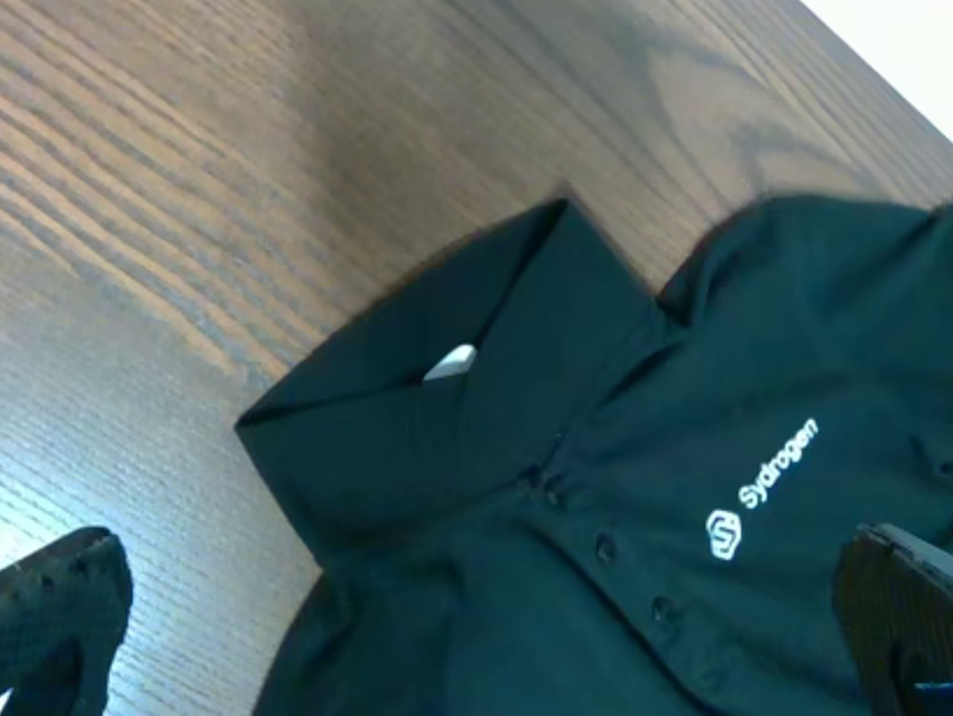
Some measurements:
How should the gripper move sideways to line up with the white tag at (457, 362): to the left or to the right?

left

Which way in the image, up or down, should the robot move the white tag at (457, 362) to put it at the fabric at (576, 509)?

down

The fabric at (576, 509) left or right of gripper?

right

